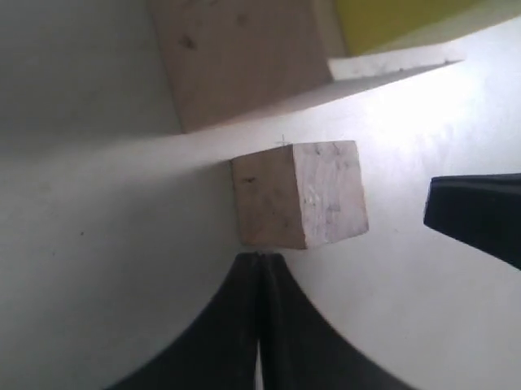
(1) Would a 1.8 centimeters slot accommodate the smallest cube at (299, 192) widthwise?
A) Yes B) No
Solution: B) No
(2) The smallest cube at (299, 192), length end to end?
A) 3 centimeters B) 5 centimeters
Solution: B) 5 centimeters
